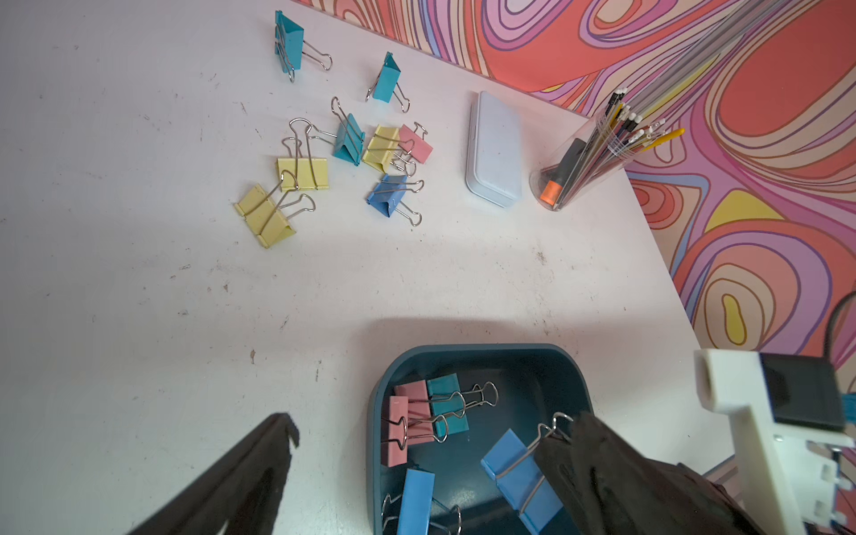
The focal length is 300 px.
**To close the horizontal gap between the blue clip seen at (x=509, y=465) and the gripper by moving only the blue clip seen at (x=509, y=465), should it be shifted right or left?**
left

**Would a student be correct in claiming the camera is closer to the pink clip seen at (x=411, y=141) than to the blue clip seen at (x=509, y=465)?**
no

